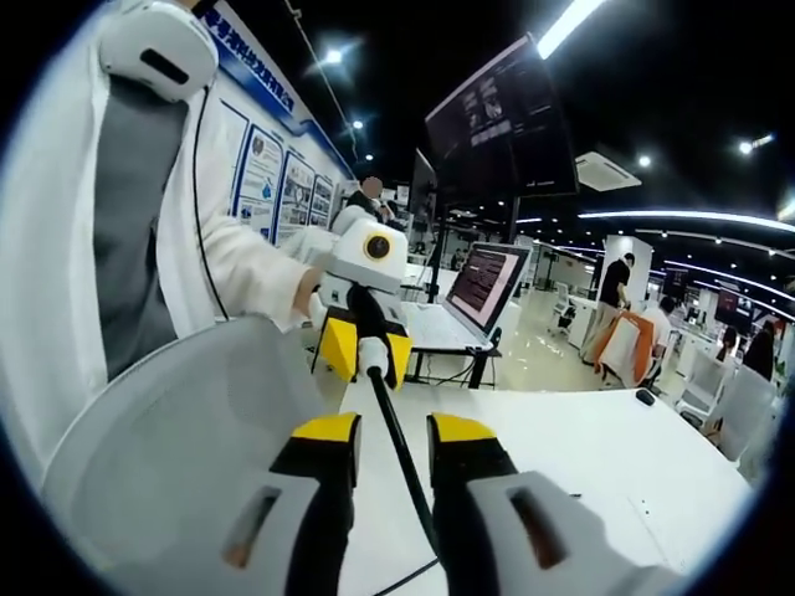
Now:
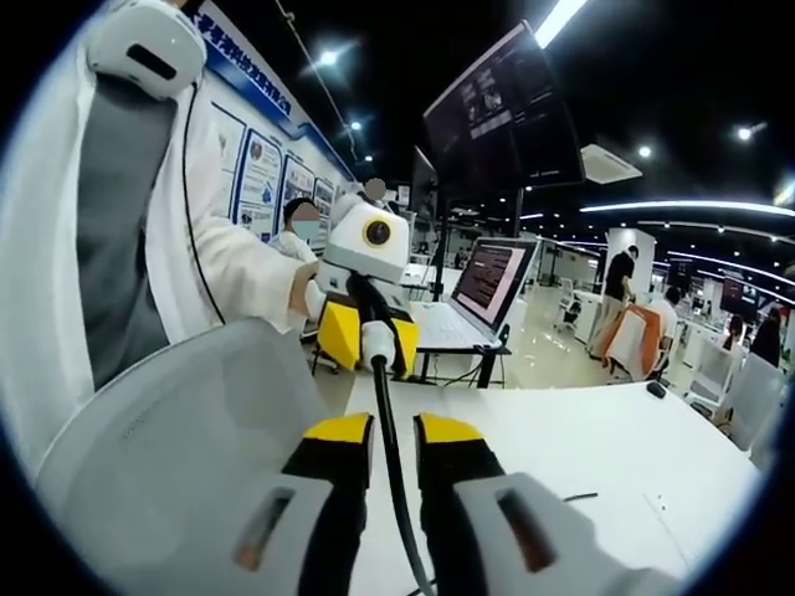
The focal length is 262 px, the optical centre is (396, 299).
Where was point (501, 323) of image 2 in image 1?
[493, 326]
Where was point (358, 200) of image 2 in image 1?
[360, 213]
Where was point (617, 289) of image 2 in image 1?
[612, 296]
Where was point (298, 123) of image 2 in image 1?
[300, 120]
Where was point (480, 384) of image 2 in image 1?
[471, 385]
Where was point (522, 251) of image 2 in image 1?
[515, 257]
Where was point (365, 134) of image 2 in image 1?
[367, 133]
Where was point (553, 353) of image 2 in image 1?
[546, 357]
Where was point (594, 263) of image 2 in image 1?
[590, 269]
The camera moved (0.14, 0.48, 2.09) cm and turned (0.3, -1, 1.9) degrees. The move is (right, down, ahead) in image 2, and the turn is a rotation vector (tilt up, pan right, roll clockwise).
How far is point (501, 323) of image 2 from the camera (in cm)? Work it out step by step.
Match in image 1: (493, 326)
Lens distortion: small
Corrected for the turn = (493, 326) rotated by (-0.3, 1, -1.9) degrees = (499, 324)
Parallax in x = 499 - 501 = -2 px, too small to triangulate
Estimated depth ≈ 52.8 cm
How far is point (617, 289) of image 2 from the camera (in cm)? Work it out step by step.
Match in image 1: (612, 296)
Lens distortion: too large to triangulate
Estimated depth ≈ 241.0 cm
